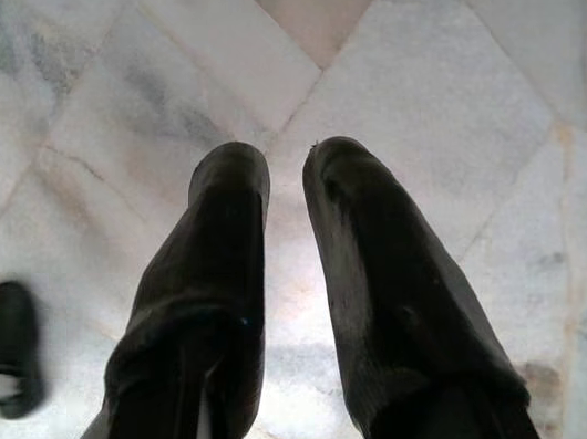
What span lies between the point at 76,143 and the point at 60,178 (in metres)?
0.057

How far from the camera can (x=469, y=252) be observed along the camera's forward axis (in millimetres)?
696

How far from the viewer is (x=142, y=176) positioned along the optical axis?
65.3cm

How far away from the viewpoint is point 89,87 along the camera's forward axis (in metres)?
0.643

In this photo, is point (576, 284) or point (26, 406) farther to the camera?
point (576, 284)

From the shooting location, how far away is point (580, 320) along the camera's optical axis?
71.6cm

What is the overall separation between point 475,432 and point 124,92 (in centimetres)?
67.8

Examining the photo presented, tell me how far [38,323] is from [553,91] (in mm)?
848

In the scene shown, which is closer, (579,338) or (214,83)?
(214,83)

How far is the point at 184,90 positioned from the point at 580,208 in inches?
24.93

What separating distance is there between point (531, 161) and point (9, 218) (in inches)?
30.98

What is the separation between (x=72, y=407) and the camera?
2.147ft

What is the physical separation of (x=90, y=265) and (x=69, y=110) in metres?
0.232

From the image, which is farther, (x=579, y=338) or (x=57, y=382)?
(x=579, y=338)

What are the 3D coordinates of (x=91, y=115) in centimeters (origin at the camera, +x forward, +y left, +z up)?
(64.5, 29.7, 15.3)

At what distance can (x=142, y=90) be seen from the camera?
64.9 cm

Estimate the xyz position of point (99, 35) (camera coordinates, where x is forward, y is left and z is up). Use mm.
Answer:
(641, 285, 269)

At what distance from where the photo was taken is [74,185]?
2.117ft

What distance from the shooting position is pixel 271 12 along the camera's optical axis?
65.5cm

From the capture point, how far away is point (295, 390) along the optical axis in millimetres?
686

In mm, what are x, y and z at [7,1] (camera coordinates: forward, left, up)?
(631, 416, 317)
